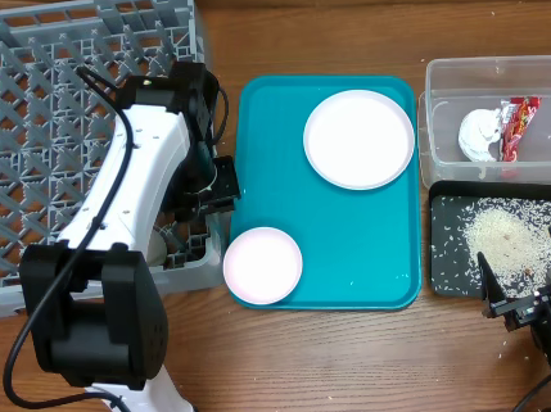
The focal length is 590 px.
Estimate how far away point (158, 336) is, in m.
0.505
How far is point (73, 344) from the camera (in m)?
0.476
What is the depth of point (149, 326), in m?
0.481
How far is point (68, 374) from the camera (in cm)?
48.9
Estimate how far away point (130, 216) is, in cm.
48.7
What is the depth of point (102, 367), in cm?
47.9
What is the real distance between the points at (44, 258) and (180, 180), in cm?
25.9
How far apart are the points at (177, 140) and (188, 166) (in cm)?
10.1
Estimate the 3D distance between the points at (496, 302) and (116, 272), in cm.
43.6
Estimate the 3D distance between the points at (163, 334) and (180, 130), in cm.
19.7
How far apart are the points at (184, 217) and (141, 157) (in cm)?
22.8
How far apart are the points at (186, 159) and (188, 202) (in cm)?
9.2
